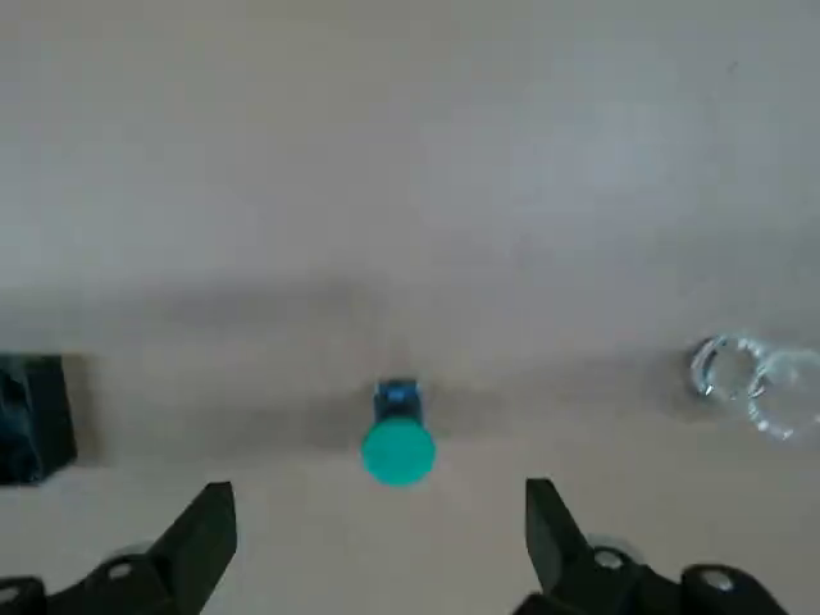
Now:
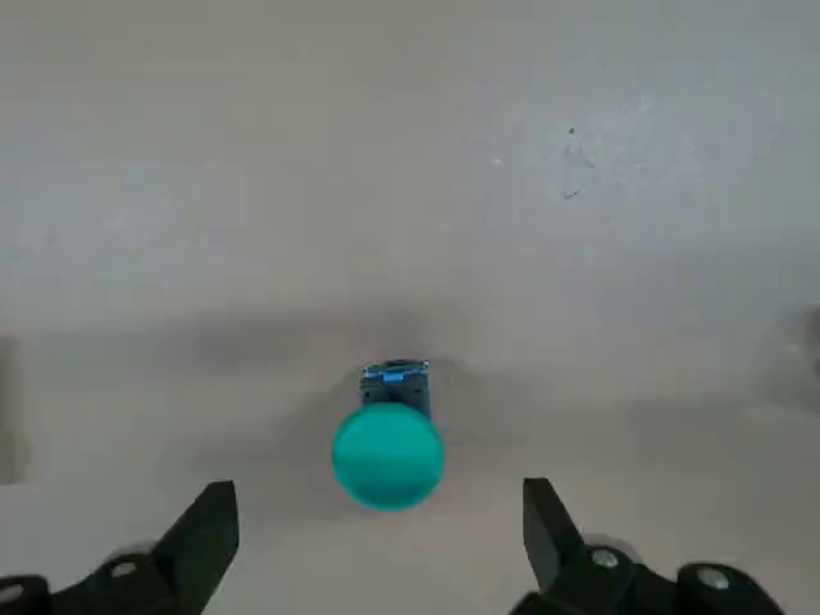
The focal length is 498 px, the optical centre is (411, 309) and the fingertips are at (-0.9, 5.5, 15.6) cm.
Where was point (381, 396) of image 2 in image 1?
[389, 409]
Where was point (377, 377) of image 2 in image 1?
[384, 393]
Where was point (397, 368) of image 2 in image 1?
[400, 388]
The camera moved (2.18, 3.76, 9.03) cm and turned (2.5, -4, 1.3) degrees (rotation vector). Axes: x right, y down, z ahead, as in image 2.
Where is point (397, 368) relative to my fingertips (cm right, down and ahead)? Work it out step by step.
Same point in image 1: (400, 388)
Lens distortion: small
Corrected for the turn = (400, 388) rotated by (-2.5, 4, -1.3) degrees = (437, 410)
Disparity in y = 410 - 368 = 42 px
Pixels from centre = 410 - 309 = 101 px
Depth = (focal length * move down - pixels from centre * move ahead) / disparity = (498 * 3.76 - 101 * 9.03) / 42 = (1872.48 - 912.03) / 42 = 960.45 / 42 = 22.9 cm
Right of the camera = (x - centre x) * depth / focal length = (397 - 411) * 22.9 / 498 = -0.6 cm
Down from the camera = (y - centre y) * depth / focal length = (368 - 309) * 22.9 / 498 = 2.7 cm
From the fingertips = (right, down, depth) - fingertips = (-0.6, 2.7, 22.9) - (-0.9, 5.5, 15.6) = (0.3, -2.8, 7.3) cm
Between the fingers? no
